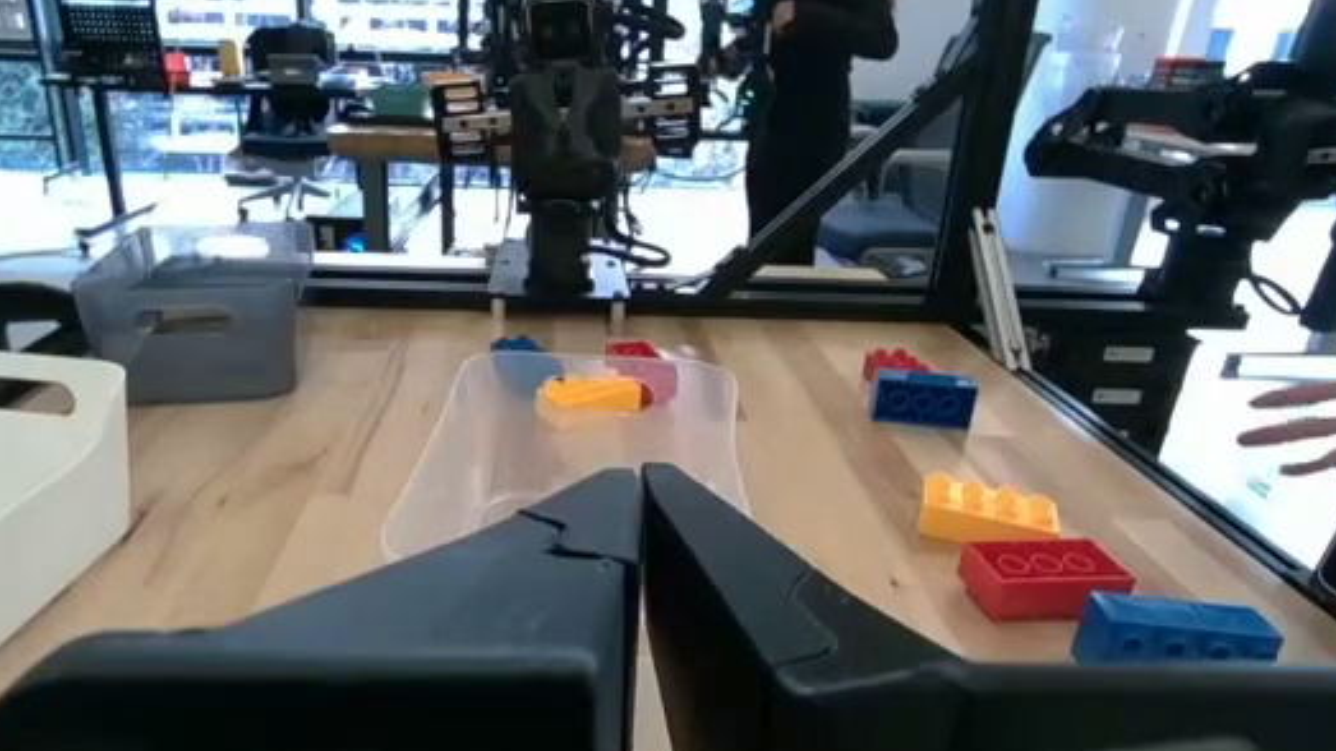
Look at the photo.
Question: Estimate the distance from the camera to the yellow brick near [969, 514].
Options: 268.8 cm | 79.3 cm | 43.1 cm | 146.0 cm
Answer: 43.1 cm

Question: width of the red block near [1030, 581]?
Options: 1.7 cm | 0.8 cm | 3.6 cm | 0.4 cm
Answer: 3.6 cm

Question: What's the z-distance of the red block near [1030, 581] from the camera?
Options: 24.1 cm | 15.6 cm | 57.7 cm | 37.3 cm
Answer: 37.3 cm

